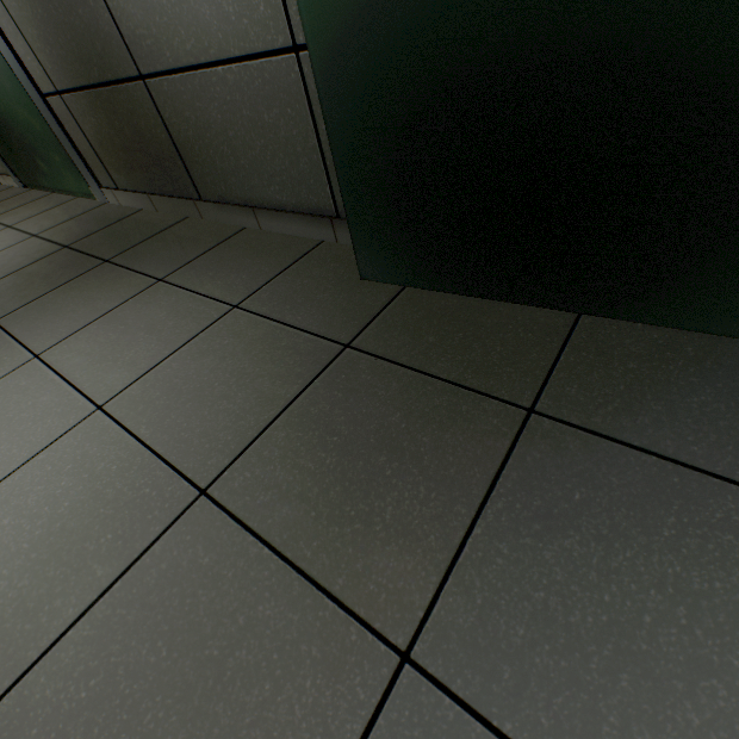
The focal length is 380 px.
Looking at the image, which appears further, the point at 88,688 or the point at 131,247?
the point at 131,247

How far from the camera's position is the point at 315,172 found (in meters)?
1.37

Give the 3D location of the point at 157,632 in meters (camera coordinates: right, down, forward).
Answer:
(-0.35, 0.43, 0.63)

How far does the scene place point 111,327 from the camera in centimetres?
137

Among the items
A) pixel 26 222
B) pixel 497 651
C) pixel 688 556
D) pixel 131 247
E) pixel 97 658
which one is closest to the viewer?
pixel 497 651

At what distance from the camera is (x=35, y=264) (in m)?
1.99

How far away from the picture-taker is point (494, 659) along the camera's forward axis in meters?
0.53

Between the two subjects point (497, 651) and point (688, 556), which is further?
point (688, 556)

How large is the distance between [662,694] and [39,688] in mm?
893

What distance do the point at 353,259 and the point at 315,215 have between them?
0.28 m

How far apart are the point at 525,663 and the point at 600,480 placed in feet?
1.05

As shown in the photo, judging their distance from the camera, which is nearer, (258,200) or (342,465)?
(342,465)

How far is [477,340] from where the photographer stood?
0.98 metres

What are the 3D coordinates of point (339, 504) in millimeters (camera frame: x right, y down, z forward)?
(-57, 257, 729)

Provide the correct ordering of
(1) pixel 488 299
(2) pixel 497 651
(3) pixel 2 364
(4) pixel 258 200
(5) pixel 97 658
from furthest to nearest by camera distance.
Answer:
1. (4) pixel 258 200
2. (3) pixel 2 364
3. (1) pixel 488 299
4. (5) pixel 97 658
5. (2) pixel 497 651

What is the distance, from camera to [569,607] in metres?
0.55

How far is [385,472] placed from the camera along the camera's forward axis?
29.9 inches

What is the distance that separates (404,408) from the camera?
86 centimetres

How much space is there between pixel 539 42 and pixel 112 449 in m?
1.22

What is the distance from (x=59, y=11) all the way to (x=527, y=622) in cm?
266

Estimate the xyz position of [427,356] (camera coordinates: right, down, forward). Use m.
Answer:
(0.15, -0.03, 0.97)

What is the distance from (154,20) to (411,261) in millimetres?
1310

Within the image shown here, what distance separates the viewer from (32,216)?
8.88 feet
